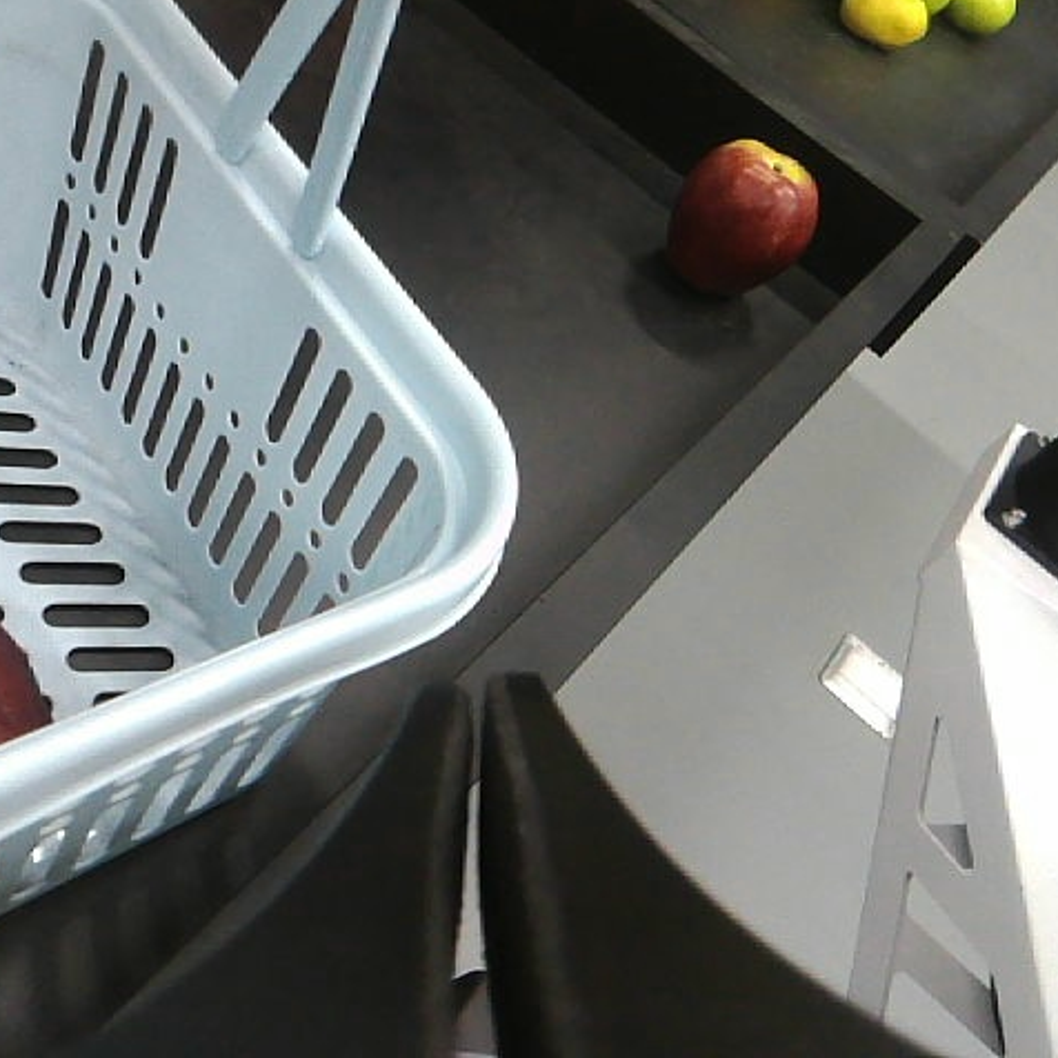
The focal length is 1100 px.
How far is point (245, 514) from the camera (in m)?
0.339
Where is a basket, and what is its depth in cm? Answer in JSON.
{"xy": [121, 396], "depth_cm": 39.3}
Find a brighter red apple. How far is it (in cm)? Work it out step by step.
Position in the image: (750, 201)
Edges: (704, 290), (778, 153)
Size in the image = sqrt((778 - 704)^2 + (290 - 153)^2) = 156 px
Actual size: about 8.2 cm
Distance from the camera = focal length * actual size / size in the image = 1100 * 8.2 / 156 = 57.8 cm
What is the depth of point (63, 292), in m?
0.410
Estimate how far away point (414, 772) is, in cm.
9.5
